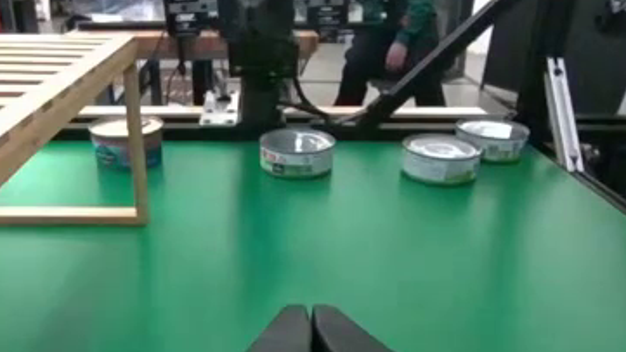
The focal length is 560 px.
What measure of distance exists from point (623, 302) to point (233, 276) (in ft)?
0.998

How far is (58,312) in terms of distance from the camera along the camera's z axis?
393 millimetres

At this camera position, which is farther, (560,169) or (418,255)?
(560,169)

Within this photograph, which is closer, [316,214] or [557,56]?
[316,214]

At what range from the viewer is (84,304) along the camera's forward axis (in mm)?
404

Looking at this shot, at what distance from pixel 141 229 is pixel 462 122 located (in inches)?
19.72

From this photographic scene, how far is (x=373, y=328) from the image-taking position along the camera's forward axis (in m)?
0.395

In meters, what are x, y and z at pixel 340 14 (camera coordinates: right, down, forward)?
(0.026, -0.157, 0.578)

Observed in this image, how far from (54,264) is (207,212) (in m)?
0.158

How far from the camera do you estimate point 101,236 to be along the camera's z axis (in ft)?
1.655

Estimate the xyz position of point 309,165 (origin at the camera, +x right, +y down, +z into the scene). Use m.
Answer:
(-0.005, -0.011, 0.639)

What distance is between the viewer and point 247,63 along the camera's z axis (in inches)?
28.07

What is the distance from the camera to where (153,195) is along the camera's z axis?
59.2 cm

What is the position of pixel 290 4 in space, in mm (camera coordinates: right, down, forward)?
(-23, -160, 548)

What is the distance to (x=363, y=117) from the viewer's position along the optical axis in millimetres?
775

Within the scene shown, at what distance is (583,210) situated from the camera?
0.601 m

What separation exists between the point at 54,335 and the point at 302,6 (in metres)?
0.382

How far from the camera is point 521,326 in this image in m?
0.407

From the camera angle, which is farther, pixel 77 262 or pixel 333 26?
pixel 333 26

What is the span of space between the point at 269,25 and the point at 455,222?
25.9 centimetres

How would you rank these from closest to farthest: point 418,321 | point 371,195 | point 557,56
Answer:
1. point 418,321
2. point 371,195
3. point 557,56

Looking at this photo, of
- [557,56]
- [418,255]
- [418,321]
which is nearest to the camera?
[418,321]

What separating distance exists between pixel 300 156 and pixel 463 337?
0.300m
